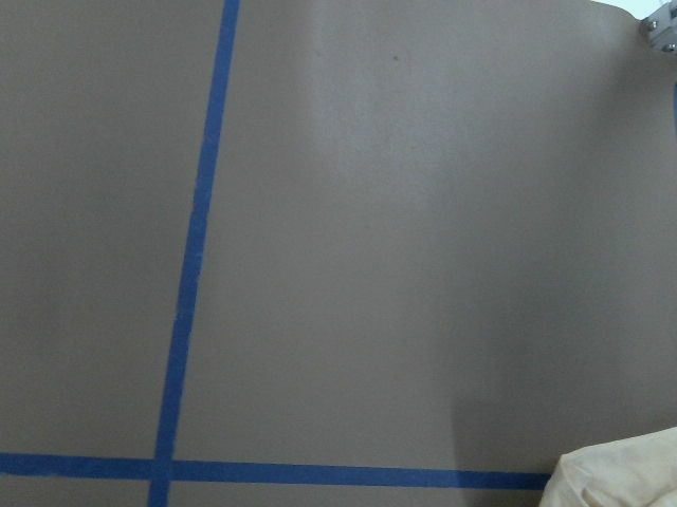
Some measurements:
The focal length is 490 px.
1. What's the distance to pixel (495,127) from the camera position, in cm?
37 cm
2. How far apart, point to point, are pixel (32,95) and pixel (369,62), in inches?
8 in
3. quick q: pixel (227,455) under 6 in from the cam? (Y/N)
N
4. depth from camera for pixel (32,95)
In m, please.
0.28 m
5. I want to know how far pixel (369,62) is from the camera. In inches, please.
14 in
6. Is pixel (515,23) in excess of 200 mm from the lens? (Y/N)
Y
